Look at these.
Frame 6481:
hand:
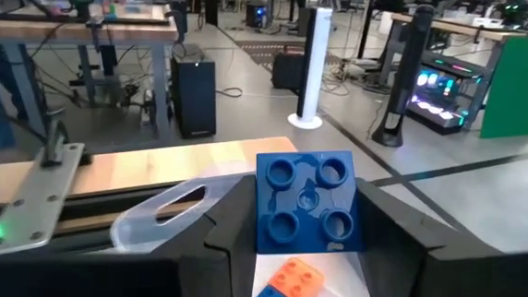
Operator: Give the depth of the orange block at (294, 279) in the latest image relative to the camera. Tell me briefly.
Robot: 0.25 m from the camera.
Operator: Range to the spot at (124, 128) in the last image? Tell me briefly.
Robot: Depth: 1.99 m.
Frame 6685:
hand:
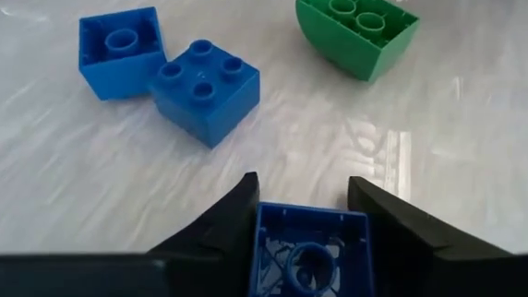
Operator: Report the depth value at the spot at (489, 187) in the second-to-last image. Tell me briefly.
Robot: 1.79 m or so.
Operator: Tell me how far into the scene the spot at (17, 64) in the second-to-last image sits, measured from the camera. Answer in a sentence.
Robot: The spot at (17, 64) in the second-to-last image sits about 1.29 m away.
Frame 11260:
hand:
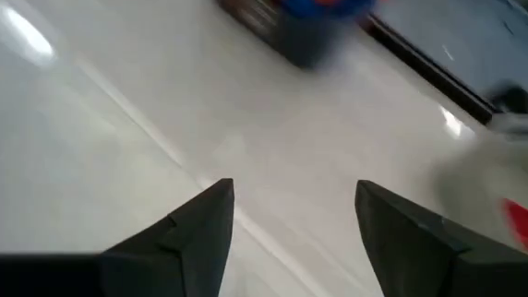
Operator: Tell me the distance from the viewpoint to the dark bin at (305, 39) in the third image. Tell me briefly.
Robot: 0.30 m from the camera.
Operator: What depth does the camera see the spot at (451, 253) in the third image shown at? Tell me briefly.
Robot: It's about 0.06 m away.
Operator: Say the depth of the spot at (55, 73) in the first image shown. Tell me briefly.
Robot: Its depth is about 2.69 m.
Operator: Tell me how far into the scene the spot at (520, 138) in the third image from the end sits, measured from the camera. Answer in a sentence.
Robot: The camera is 2.44 m from the spot at (520, 138) in the third image from the end.
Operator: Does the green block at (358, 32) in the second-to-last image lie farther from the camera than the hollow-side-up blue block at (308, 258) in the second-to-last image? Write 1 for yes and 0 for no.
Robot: 1
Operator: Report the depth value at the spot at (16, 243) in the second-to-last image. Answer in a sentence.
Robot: The camera is 0.10 m from the spot at (16, 243) in the second-to-last image.
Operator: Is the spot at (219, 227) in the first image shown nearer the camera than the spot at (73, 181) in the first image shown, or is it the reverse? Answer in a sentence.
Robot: Pretty sure it's the spot at (219, 227) in the first image shown.
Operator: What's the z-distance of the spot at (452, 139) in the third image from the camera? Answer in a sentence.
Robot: The spot at (452, 139) in the third image sits about 0.34 m away.
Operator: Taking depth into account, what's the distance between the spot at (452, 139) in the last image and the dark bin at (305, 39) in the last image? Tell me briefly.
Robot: Estimated: 0.21 m.
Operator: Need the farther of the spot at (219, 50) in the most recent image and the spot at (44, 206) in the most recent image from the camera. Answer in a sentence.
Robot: The spot at (219, 50) in the most recent image sits farther back.
